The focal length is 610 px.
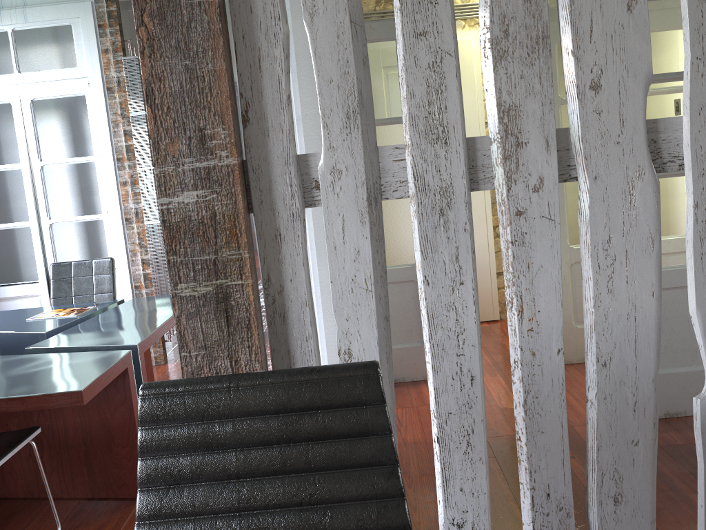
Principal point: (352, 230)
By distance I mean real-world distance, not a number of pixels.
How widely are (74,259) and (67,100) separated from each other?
1265mm

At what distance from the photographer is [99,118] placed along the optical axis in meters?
4.45

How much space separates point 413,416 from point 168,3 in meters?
2.58

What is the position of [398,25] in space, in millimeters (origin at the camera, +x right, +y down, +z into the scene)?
(98, -436, 1299)

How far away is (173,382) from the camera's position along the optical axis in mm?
1047

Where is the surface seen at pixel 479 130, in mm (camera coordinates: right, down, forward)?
(986, -779, 4759)

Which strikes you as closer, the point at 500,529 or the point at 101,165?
the point at 500,529

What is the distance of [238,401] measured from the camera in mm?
1030

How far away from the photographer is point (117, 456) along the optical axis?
268 cm

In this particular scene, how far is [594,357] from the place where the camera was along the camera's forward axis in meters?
1.37

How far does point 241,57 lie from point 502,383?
2859mm

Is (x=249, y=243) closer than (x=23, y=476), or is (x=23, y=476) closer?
(x=249, y=243)

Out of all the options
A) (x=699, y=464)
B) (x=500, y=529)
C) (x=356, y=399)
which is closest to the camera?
(x=356, y=399)

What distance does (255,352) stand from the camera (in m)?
1.33

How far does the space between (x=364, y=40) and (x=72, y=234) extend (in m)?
4.28

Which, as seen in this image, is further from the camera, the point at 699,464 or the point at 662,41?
the point at 662,41

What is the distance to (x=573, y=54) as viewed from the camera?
4.26 feet

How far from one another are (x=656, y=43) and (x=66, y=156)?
501 cm

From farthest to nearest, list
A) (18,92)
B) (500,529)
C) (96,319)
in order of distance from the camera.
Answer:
1. (18,92)
2. (96,319)
3. (500,529)

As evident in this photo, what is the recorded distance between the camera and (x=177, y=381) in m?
1.05

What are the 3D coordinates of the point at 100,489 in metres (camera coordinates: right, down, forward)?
(-1.12, 1.15, 2.71)

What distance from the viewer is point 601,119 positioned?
4.31ft

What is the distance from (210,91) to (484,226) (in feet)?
12.5
